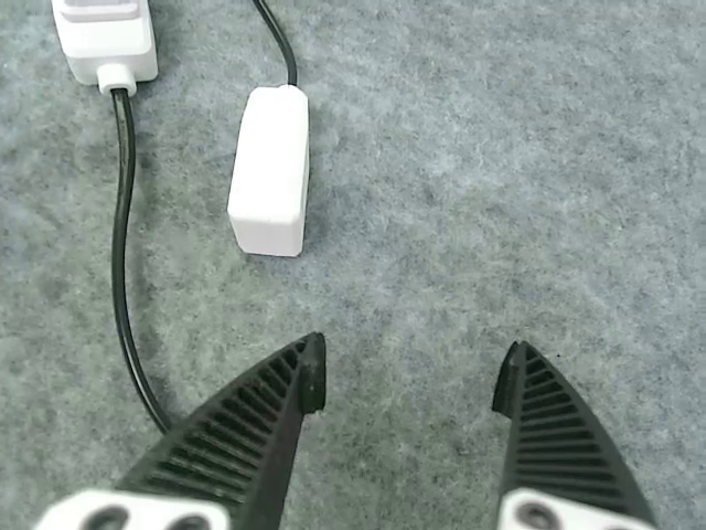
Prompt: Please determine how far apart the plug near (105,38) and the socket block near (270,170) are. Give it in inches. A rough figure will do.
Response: ~3 inches

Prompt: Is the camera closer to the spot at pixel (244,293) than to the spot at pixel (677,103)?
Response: yes

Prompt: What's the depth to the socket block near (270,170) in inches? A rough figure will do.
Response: ~6 inches

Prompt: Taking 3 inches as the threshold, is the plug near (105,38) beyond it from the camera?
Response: yes

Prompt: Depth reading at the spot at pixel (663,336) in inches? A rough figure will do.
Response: ~8 inches

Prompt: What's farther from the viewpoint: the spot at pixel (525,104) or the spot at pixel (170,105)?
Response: the spot at pixel (525,104)

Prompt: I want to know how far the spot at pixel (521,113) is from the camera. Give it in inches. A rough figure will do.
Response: ~9 inches

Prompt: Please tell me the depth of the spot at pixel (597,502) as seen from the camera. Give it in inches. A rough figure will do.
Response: ~3 inches

